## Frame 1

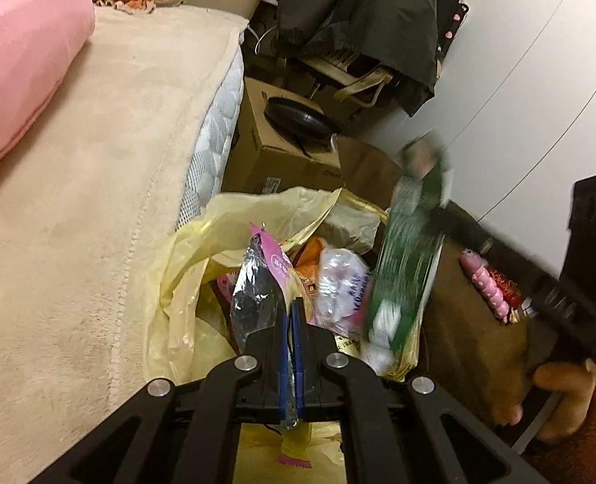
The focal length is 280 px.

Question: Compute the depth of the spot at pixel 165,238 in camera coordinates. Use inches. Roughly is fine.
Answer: Approximately 6 in.

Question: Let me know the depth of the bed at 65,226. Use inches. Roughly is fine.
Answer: 5 in, roughly.

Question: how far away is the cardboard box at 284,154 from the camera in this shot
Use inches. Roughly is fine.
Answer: Roughly 27 in from the viewpoint.

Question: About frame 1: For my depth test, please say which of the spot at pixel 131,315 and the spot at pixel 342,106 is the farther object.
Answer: Farther: the spot at pixel 342,106

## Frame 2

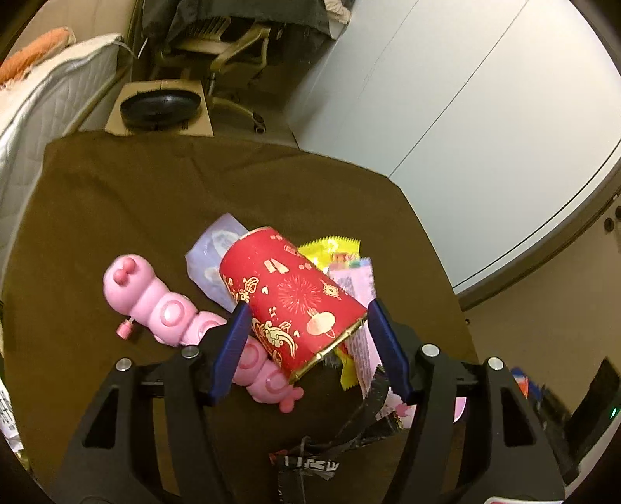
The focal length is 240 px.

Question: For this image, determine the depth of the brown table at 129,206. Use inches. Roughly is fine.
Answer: The brown table at 129,206 sits about 6 in away.

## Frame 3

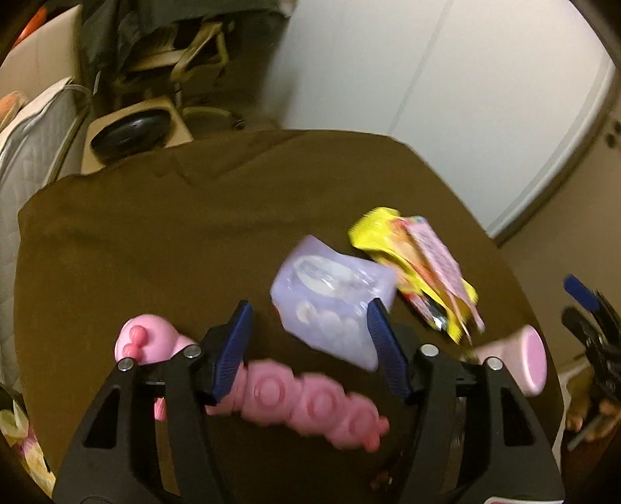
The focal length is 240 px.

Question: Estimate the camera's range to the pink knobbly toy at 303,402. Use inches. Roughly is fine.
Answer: Close to 4 in.

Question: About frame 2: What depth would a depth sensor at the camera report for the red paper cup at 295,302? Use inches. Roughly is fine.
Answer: About 4 in from the camera.

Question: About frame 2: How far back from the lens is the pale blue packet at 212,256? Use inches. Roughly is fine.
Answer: I'd say 7 in.

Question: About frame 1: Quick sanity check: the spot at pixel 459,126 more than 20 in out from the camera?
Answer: yes

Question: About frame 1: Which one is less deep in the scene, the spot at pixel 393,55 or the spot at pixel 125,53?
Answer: The spot at pixel 125,53 is in front.

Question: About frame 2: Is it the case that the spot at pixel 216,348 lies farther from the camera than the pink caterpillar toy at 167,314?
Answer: no

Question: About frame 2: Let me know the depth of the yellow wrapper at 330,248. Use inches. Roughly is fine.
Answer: 8 in from the camera.

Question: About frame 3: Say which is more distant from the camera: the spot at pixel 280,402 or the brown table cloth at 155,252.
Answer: Farther: the brown table cloth at 155,252

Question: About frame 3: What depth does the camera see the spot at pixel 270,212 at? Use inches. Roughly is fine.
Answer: I'd say 7 in.

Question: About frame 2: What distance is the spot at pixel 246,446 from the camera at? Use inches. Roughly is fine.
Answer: That's 4 in.

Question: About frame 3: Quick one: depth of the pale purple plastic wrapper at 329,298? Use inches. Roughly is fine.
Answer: 5 in.

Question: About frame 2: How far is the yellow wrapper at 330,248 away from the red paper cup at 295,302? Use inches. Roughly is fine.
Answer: Close to 4 in.

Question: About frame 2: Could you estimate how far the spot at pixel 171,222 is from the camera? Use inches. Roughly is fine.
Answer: 7 in from the camera.

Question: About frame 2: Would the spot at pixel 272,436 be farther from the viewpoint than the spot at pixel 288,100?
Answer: no

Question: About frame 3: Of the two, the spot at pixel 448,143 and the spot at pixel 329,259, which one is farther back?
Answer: The spot at pixel 448,143 is further away.

